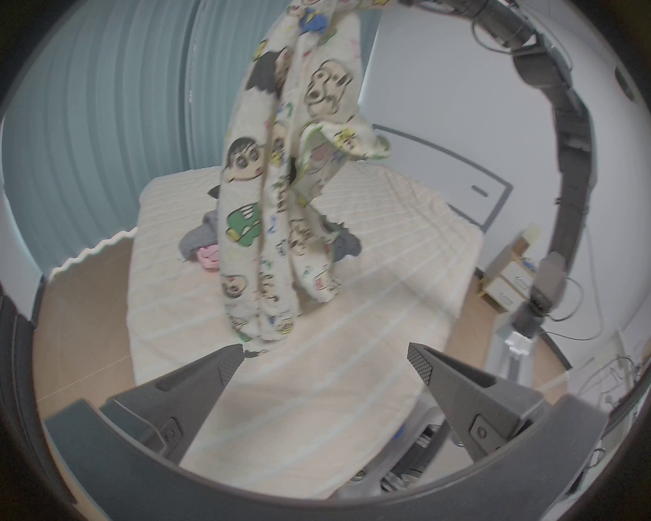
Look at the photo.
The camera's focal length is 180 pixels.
[request] Depth-wise, point (428, 147) or point (457, 248): which comes first?
[reply] point (457, 248)
[request] depth from camera for point (435, 263)
Report lengths in mm.
[reply] 622
[request] Point (351, 292): more than 300 mm from the lens or not?
[reply] yes
[request] Depth to point (414, 211), please. Report lengths in mm.
[reply] 966
[request] Give me the range from the camera to point (394, 339). Report lengths in mm.
[reply] 360
